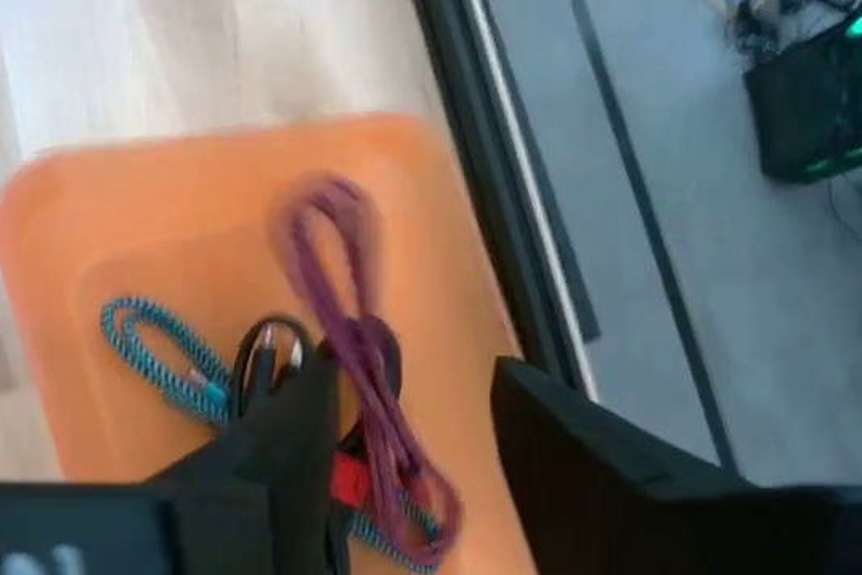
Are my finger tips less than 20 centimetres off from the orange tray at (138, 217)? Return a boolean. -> True
